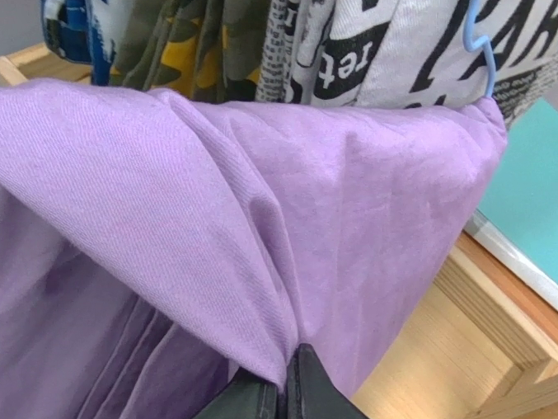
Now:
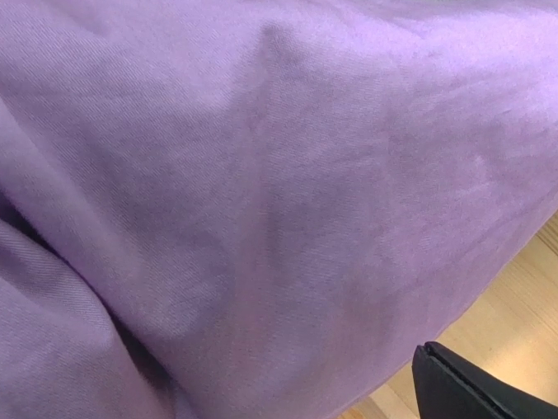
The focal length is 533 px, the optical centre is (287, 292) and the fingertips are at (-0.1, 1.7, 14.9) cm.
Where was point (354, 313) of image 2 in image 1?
[367, 309]
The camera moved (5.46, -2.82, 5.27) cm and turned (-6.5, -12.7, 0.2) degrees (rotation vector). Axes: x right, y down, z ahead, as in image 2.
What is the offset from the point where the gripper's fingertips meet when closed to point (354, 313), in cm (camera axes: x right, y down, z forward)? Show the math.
Same point in image 1: (367, 309)
Lens distortion: small
Corrected for the turn = (367, 309) rotated by (6.5, 12.7, -0.2) degrees = (495, 247)
Disparity in x = 495 - 354 = 141 px
Pixels from centre = 495 - 287 = 208 px
Depth = (focal length * move right - pixels from centre * move ahead) / disparity = (533 * 5.46 - 208 * 5.27) / 141 = (2910.18 - 1096.16) / 141 = 1814.02 / 141 = 12.9 cm
Right of the camera = (x - centre x) * depth / focal length = (354 - 287) * 12.9 / 533 = 1.6 cm
Down from the camera = (y - centre y) * depth / focal length = (313 - 292) * 12.9 / 533 = 0.5 cm
Offset = (right, down, depth) - fingertips = (1.6, 0.5, 12.9) - (-0.1, 1.7, 14.9) = (1.7, -1.2, -2.0) cm
Would the fingertips close on that exact spot? no
